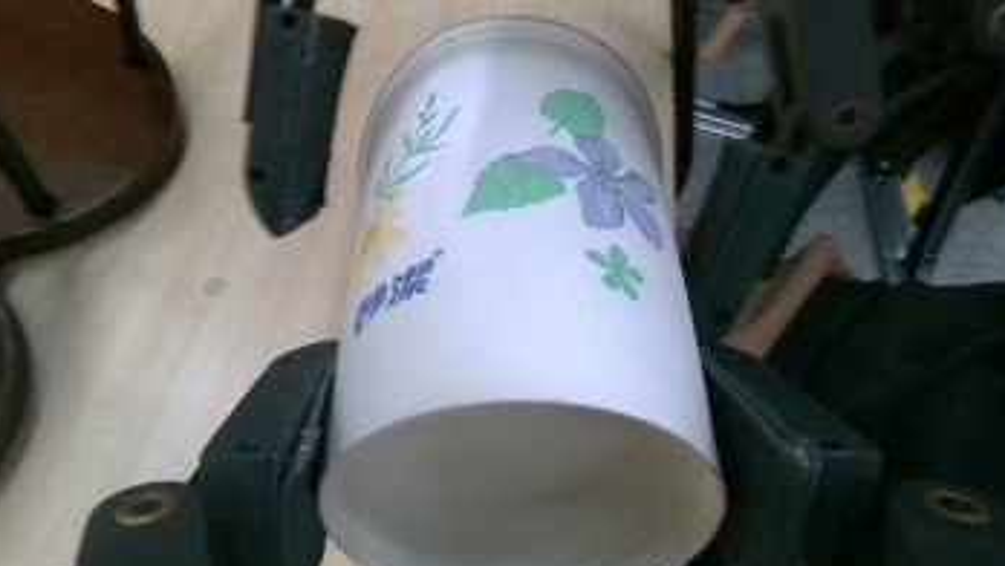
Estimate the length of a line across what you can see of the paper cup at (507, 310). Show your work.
Physical size ≈ 4.3 cm
Opposite edges: (347, 310), (685, 310)
Size in the image = 685 − 347 = 338 px
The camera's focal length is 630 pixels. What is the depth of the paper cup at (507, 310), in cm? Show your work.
Distance from the camera = focal length × physical size / size in the image = 630 × 4.3 / 338 = 8.0 cm
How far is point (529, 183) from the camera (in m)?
0.077
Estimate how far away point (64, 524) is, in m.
0.152
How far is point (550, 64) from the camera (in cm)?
9.4
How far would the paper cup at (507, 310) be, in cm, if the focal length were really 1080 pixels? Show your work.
Distance from the camera = focal length × physical size / size in the image = 1080 × 4.3 / 338 = 13.7 cm
